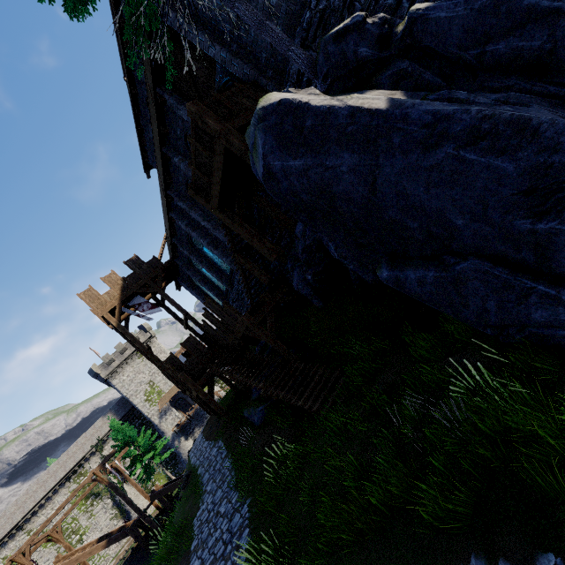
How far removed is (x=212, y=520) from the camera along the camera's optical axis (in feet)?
34.5

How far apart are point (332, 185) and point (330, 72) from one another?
2.57 meters

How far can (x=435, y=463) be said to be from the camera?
4.36 metres

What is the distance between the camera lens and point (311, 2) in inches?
279

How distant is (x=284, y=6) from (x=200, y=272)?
1829 centimetres

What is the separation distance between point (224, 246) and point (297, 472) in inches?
521

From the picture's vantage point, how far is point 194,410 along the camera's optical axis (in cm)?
4975

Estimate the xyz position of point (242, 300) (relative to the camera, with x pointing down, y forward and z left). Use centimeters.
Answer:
(132, 2056, 292)

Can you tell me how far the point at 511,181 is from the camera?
2.98 meters

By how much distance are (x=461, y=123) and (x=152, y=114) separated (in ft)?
55.0

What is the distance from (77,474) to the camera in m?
43.6

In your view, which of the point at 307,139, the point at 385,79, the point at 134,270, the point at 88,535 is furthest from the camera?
the point at 88,535

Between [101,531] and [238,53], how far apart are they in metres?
60.2

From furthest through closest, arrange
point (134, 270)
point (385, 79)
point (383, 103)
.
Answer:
point (134, 270) > point (385, 79) > point (383, 103)

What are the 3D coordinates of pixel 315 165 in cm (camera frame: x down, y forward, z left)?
(-170, 409, -48)

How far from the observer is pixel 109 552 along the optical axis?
40812 millimetres

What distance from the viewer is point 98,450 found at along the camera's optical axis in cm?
4544

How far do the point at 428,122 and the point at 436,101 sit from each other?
2.27 feet

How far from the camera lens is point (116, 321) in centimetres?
2053

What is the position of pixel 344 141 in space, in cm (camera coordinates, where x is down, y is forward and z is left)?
(-184, 369, -81)

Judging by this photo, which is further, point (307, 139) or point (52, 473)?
point (52, 473)

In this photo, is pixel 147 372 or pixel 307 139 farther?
pixel 147 372

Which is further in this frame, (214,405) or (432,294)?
(214,405)
